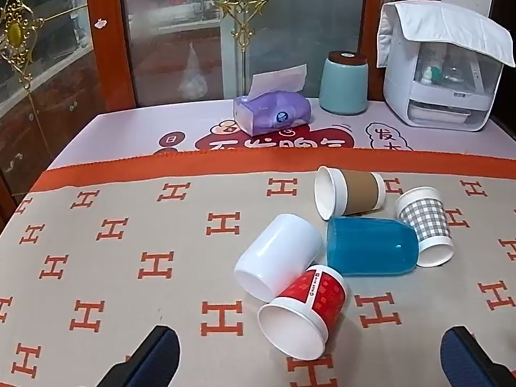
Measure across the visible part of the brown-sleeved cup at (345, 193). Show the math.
Physical span ≈ 10.4 cm
Edges: (314, 193), (386, 193)
Apparent span = 386 − 314 = 72 px
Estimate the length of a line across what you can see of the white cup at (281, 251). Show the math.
Physical span ≈ 10.4 cm
Edges: (244, 290), (310, 223)
Apparent span = √((310 − 244)² + (290 − 223)²) = 94 px
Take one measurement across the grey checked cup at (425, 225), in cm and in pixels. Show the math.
Physical span ≈ 10.6 cm
Edges: (411, 189), (441, 265)
Apparent span = √((441 − 411)² + (265 − 189)²) = 82 px
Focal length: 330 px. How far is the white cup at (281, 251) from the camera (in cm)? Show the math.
Depth = focal length × physical span ÷ apparent span = 330 × 10.4 ÷ 94 = 36.5 cm
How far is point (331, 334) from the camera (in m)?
0.332
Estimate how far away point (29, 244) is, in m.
0.381
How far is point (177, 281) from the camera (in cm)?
36.5
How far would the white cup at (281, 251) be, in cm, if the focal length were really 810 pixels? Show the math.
Depth = focal length × physical span ÷ apparent span = 810 × 10.4 ÷ 94 = 89.6 cm
